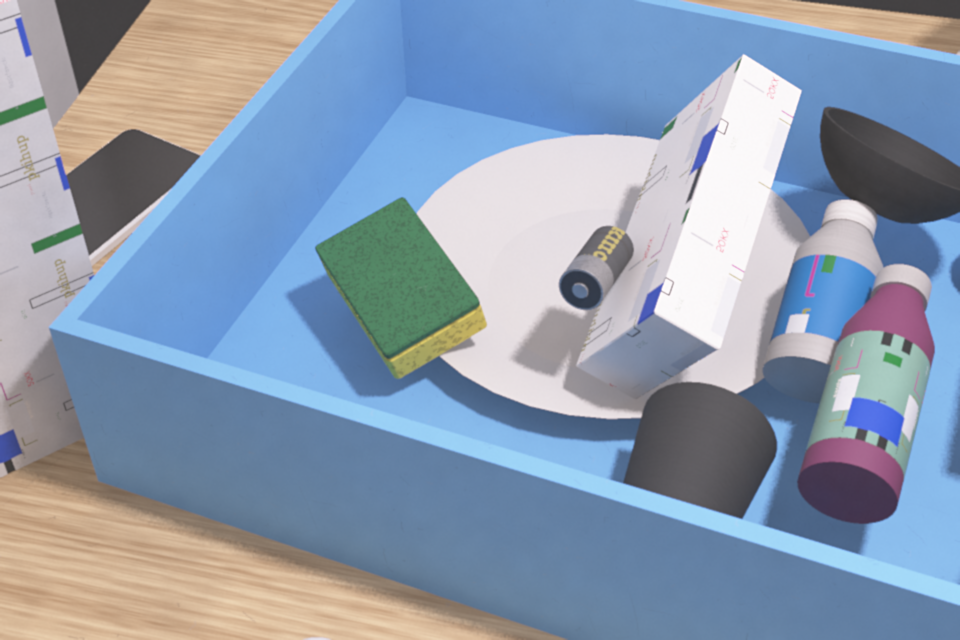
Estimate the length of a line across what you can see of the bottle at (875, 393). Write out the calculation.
True size ≈ 4.7 cm
Opposite edges: (826, 381), (921, 404)
Apparent size = √((921 − 826)² + (404 − 381)²) = 98 px
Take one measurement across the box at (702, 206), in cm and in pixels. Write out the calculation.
True size ≈ 20.1 cm
Opposite edges: (632, 397), (756, 63)
Apparent size = √((756 − 632)² + (397 − 63)²) = 356 px
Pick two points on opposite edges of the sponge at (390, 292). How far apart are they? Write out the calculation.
True size ≈ 6.3 cm
Opposite edges: (355, 316), (447, 256)
Apparent size = √((447 − 355)² + (316 − 256)²) = 110 px
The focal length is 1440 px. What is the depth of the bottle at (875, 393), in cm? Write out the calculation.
Depth = focal length × true size ÷ apparent size = 1440 × 4.7 ÷ 98 = 69.1 cm
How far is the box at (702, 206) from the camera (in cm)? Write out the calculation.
Depth = focal length × true size ÷ apparent size = 1440 × 20.1 ÷ 356 = 81.3 cm
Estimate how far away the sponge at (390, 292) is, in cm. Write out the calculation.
Depth = focal length × true size ÷ apparent size = 1440 × 6.3 ÷ 110 = 82.5 cm
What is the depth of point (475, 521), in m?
0.68
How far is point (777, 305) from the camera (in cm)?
86.3
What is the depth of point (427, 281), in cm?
82.2
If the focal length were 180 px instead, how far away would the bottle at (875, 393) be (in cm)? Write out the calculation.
Depth = focal length × true size ÷ apparent size = 180 × 4.7 ÷ 98 = 8.6 cm
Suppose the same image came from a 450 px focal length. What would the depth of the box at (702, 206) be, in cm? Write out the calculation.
Depth = focal length × true size ÷ apparent size = 450 × 20.1 ÷ 356 = 25.4 cm
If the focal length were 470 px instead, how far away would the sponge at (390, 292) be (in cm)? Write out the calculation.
Depth = focal length × true size ÷ apparent size = 470 × 6.3 ÷ 110 = 26.9 cm
